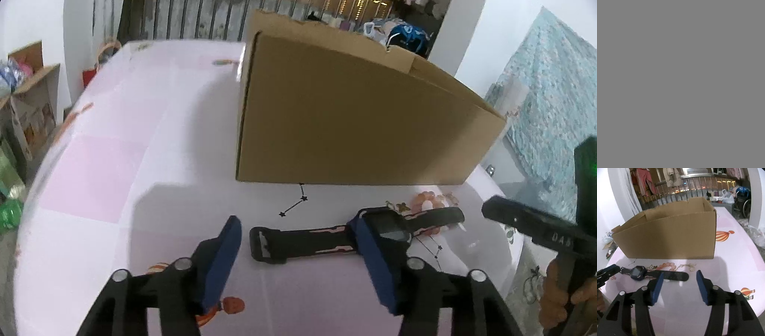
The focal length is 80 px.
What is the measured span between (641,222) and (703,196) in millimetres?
2152

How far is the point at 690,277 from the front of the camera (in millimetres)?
162

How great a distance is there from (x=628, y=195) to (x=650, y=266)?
147.6 cm

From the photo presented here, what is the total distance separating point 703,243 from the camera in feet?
0.500

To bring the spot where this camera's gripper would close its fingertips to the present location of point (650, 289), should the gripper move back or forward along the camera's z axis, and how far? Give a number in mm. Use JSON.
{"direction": "back", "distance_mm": 54}

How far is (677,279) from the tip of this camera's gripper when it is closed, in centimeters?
4.0

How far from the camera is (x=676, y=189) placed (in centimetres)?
169.4

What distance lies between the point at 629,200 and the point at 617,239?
1.361m

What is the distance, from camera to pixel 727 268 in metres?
0.153

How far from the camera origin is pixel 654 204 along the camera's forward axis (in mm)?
2069

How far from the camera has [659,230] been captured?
0.145m

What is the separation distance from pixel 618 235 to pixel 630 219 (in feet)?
0.412

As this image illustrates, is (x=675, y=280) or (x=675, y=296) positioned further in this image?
(x=675, y=280)

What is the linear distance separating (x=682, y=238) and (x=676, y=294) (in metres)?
0.112

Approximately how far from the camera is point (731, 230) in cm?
24.5

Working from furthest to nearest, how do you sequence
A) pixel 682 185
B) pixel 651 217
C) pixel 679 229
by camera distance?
pixel 682 185 → pixel 651 217 → pixel 679 229

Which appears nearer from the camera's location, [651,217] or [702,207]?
[702,207]

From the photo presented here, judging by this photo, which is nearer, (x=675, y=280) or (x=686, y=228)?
(x=686, y=228)

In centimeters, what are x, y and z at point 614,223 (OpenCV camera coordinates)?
(-123.8, -54.0, 102.0)

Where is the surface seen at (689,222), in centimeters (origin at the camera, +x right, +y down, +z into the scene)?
(1.4, -4.8, 12.4)

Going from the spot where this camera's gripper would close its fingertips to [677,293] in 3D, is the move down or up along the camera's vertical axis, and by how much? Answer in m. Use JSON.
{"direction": "down", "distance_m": 0.043}

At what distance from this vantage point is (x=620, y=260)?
10.77 inches

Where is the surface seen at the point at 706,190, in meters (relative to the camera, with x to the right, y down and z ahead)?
(0.687, -1.655, 1.612)

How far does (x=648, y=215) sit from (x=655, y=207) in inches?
2.32

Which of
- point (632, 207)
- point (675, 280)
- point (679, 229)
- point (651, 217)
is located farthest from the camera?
point (632, 207)

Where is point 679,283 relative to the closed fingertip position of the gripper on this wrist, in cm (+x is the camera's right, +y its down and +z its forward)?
(-0.1, 2.8, 3.0)

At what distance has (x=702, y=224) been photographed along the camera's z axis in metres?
0.122
